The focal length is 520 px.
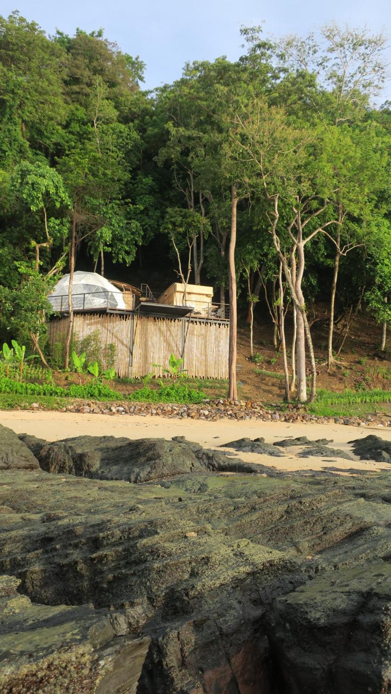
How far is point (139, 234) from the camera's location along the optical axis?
29609 mm

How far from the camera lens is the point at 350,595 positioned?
2.59m

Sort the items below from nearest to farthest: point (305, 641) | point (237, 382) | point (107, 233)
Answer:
point (305, 641) < point (237, 382) < point (107, 233)

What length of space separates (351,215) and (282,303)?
6878 mm

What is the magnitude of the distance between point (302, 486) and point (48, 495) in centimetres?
257

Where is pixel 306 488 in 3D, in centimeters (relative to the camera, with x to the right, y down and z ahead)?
(109, 139, 512)

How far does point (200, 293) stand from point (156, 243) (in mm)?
12521

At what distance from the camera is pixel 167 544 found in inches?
130

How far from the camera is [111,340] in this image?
68.7 ft

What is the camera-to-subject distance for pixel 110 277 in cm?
3609

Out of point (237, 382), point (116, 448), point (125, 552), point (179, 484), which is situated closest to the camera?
point (125, 552)

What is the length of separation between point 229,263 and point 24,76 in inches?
706

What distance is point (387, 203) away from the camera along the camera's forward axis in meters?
24.0

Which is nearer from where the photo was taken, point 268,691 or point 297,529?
point 268,691

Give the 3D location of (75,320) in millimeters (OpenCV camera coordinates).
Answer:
(-4836, -1090, 21172)

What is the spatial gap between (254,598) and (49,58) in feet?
111

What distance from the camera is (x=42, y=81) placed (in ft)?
93.2

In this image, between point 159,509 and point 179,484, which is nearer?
point 159,509

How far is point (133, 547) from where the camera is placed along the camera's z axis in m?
3.34

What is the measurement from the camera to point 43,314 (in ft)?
65.2

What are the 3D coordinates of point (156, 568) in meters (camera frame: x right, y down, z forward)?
(-0.23, 1.31, 3.07)

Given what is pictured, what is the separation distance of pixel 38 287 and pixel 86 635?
60.3 feet

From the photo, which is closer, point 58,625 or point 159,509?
point 58,625
